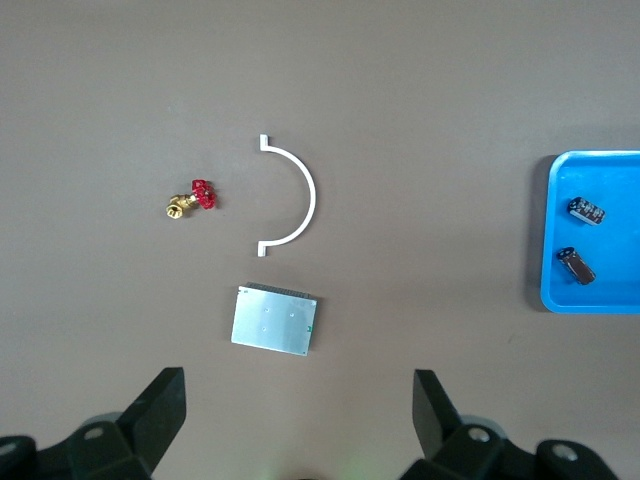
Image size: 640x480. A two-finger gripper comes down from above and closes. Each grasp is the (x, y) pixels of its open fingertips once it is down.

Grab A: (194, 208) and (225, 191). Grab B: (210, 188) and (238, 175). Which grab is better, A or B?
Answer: A

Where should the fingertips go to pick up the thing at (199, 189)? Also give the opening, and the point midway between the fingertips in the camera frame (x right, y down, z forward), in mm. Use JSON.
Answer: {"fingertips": [[194, 171], [215, 218]], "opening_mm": 83, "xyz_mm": [-196, -81, 641]}

